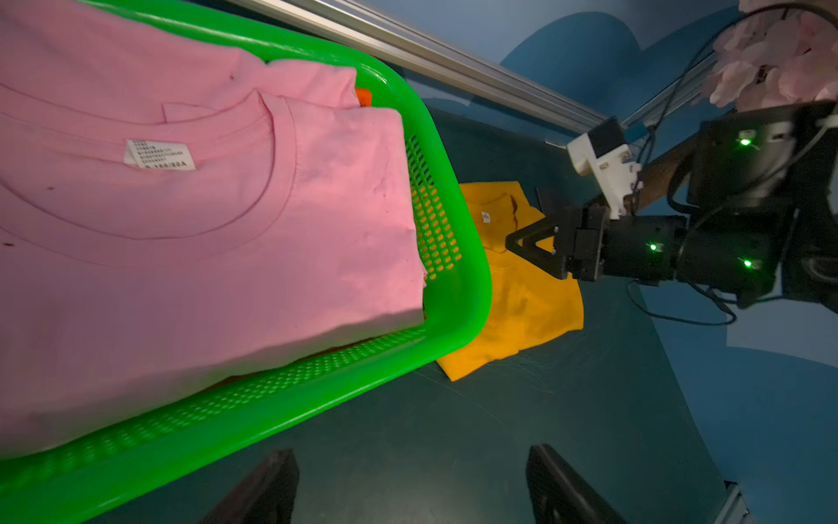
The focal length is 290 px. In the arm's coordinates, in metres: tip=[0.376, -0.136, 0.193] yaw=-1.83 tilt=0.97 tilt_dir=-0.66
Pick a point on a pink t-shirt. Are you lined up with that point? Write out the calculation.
Pink t-shirt: pixel (176, 280)
Spot straight below the gripper: (308, 418)
Gap right in the image ~ -0.100 m
Gap up in the image ~ 0.078 m
Image right, in the arm's axes = (cos(yaw), sin(yaw)) = (cos(-1.83), sin(-1.83)) = (-0.256, -0.967)
Image up, in the arm's axes = (-sin(yaw), cos(yaw)) = (0.967, -0.256)
Move = gap right * image right + gap up * image up = -0.100 * (-0.256, -0.967) + 0.078 * (0.967, -0.256) = (0.101, 0.077) m
Target = tip + move = (0.376, -0.136) + (0.101, 0.077) = (0.477, -0.059) m
Length of the move = sqrt(0.101**2 + 0.077**2) = 0.127 m
Lined up (within 0.02 m)? 0.127 >= 0.02, so no
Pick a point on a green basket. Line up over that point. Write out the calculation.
Green basket: pixel (298, 388)
Spot straight below the gripper: (308, 418)
Gap right in the image ~ -0.024 m
Gap up in the image ~ 0.019 m
Image right, in the arm's axes = (cos(yaw), sin(yaw)) = (cos(-1.83), sin(-1.83)) = (-0.256, -0.967)
Image up, in the arm's axes = (-sin(yaw), cos(yaw)) = (0.967, -0.256)
Move = gap right * image right + gap up * image up = -0.024 * (-0.256, -0.967) + 0.019 * (0.967, -0.256) = (0.025, 0.018) m
Target = tip + move = (0.376, -0.136) + (0.025, 0.018) = (0.401, -0.118) m
Length of the move = sqrt(0.025**2 + 0.018**2) = 0.031 m
Already lined up (within 0.02 m)? 0.031 >= 0.02, so no
